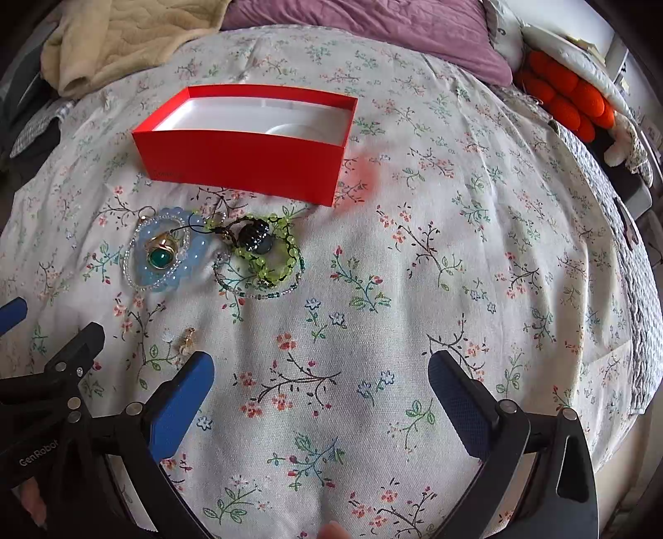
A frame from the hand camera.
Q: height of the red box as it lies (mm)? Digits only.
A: 58
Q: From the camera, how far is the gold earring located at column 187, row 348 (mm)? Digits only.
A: 135
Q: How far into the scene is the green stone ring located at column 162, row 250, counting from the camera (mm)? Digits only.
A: 156
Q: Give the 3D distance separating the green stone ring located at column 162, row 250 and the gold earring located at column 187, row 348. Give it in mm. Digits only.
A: 74
